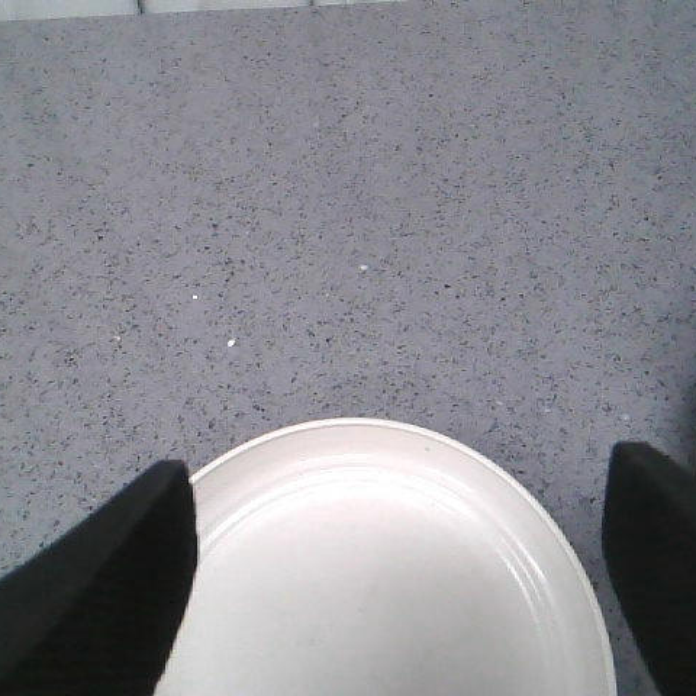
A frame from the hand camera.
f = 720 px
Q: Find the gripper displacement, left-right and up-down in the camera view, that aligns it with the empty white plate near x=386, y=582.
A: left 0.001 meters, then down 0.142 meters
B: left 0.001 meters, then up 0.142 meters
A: A: left 0.001 meters, then down 0.142 meters
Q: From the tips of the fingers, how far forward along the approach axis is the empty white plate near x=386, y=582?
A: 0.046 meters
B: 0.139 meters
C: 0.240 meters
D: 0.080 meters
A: B: 0.139 meters
